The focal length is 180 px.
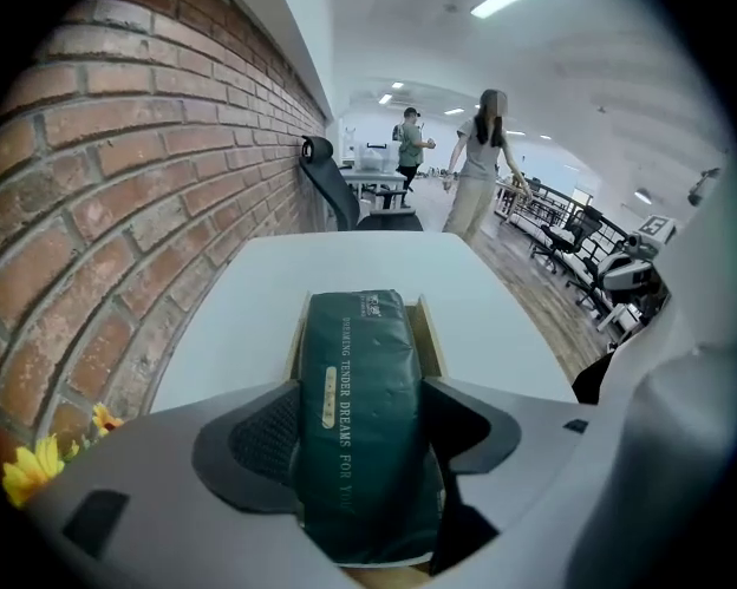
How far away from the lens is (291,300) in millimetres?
271

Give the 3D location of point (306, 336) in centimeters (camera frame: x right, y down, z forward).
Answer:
(-3.7, 2.6, 10.2)

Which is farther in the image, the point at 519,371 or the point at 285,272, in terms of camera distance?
the point at 285,272

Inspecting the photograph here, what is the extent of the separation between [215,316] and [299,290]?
0.490ft

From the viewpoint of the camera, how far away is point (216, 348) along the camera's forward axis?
0.198 metres

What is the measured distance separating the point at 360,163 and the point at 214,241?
5.168 feet

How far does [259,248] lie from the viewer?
1.278 feet

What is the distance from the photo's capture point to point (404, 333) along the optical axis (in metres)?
0.101

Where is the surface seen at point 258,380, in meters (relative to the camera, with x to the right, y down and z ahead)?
(-0.129, 0.101, 0.176)

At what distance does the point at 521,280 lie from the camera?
65.03 inches

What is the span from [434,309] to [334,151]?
301.4 centimetres

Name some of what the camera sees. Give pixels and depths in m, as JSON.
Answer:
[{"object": "wooden container", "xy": [428, 333], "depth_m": 0.143}, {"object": "dark green packet", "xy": [365, 347], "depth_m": 0.096}, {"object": "white table", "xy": [484, 286], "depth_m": 0.317}]

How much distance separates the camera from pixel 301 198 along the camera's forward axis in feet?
3.224

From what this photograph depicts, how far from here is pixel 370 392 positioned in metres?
0.080

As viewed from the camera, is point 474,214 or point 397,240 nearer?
point 397,240

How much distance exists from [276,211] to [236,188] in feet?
0.943

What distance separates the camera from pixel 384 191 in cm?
126.3

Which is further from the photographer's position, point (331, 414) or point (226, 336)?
point (226, 336)
